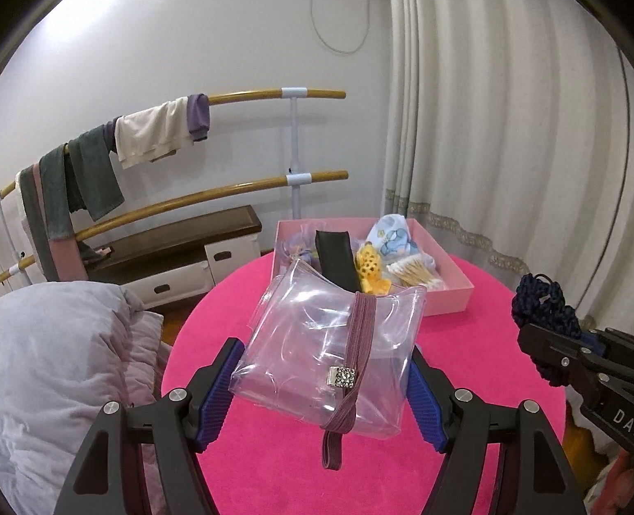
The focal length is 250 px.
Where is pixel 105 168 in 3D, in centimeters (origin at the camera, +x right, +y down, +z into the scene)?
(-101.6, -44.4, 85.2)

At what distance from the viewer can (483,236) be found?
1.151 m

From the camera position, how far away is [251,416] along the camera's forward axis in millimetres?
239

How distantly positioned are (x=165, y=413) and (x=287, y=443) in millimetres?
216

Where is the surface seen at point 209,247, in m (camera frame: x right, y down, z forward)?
(-0.584, -0.060, 1.304)

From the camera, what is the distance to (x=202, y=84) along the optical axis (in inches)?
42.10

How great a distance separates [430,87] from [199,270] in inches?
64.78

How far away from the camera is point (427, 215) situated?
144.6 centimetres

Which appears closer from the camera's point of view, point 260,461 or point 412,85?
point 260,461

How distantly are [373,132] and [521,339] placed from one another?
1.842 metres

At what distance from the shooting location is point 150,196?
1.304 m

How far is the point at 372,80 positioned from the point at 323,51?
41.2cm

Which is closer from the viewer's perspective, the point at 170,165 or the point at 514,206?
the point at 514,206

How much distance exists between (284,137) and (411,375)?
1.605 meters

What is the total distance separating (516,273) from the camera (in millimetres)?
975

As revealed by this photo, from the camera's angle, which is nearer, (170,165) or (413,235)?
(413,235)

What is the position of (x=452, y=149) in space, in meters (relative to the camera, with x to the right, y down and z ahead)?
(0.717, -0.578, 1.123)

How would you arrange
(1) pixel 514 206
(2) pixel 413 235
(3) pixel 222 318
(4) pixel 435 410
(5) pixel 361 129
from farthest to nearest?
(5) pixel 361 129 > (1) pixel 514 206 > (2) pixel 413 235 > (3) pixel 222 318 > (4) pixel 435 410

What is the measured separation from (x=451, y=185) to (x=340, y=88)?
3.025ft

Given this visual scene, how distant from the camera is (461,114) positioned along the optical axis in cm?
99.2

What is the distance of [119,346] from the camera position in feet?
1.193

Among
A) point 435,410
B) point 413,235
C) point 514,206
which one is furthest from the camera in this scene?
point 514,206

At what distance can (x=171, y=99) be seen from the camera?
1.041 meters
